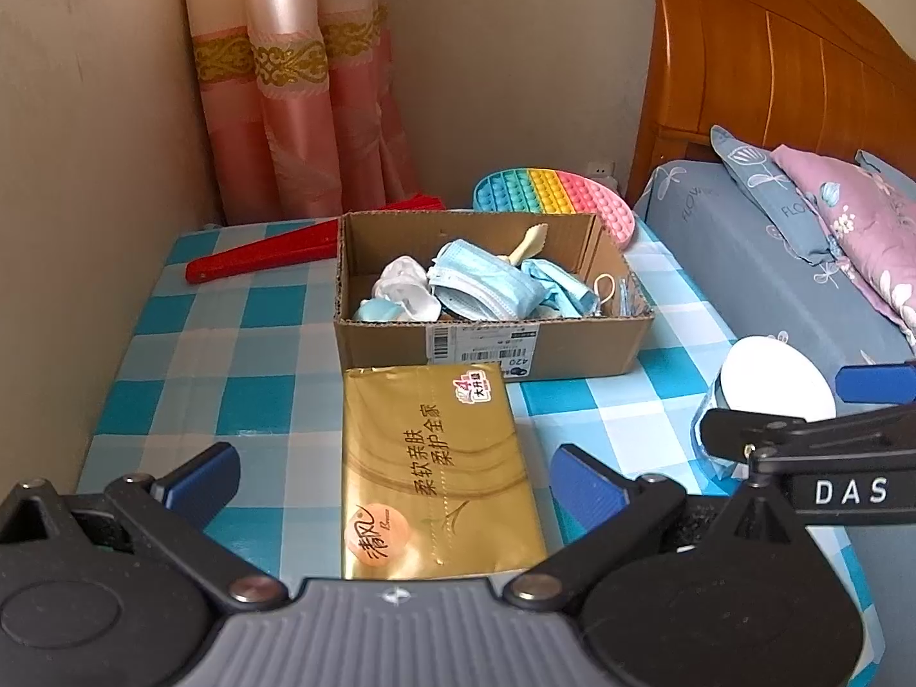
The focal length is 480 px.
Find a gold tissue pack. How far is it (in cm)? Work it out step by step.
Position in the image: (439, 474)
Opposite edges: (342, 476), (525, 468)
Size in pixels = √((525 - 342)² + (476 - 468)²) = 183 px
Real size ≈ 9.2 cm
Depth = focal length × real size / size in pixels = 480 × 9.2 / 183 = 24.1 cm
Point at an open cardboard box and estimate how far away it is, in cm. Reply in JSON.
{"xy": [555, 345], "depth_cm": 32.3}
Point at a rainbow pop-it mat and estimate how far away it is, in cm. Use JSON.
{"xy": [555, 198], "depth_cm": 55.0}
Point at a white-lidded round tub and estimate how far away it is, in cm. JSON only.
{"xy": [777, 385], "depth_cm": 24.6}
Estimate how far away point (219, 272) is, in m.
0.458
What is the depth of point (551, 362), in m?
0.335
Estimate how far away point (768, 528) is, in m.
0.065
